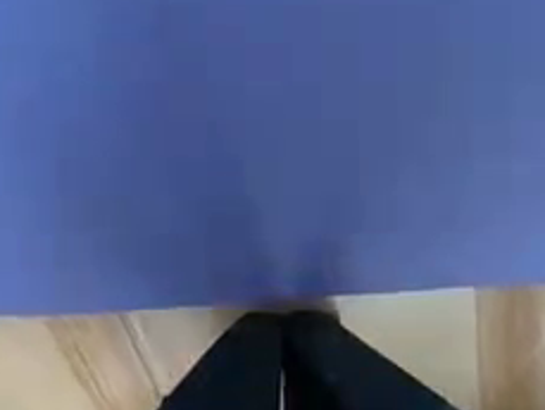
The spot at pixel (474, 275) sits 4.2 inches from the camera.
Relative to the camera, the spot at pixel (170, 148) sits at a depth of 3.7 inches.
The spot at pixel (41, 94) appears at a camera distance of 3.5 inches.
The spot at pixel (67, 144) is at a depth of 3.7 inches.
